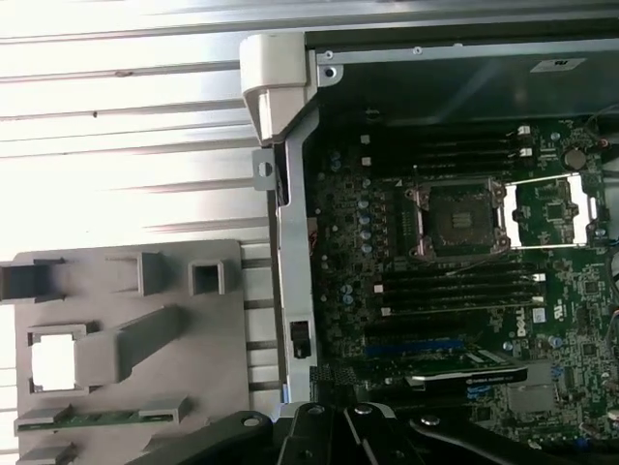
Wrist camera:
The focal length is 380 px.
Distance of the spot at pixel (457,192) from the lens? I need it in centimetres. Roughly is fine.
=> 36 centimetres
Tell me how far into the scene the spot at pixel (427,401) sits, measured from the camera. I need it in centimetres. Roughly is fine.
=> 35 centimetres
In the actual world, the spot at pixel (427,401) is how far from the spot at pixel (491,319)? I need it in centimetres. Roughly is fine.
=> 10 centimetres
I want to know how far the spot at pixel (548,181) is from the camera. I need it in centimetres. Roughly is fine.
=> 36 centimetres
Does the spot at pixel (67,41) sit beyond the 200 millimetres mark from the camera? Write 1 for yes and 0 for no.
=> 1
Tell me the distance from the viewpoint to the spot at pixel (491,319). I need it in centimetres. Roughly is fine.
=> 36 centimetres
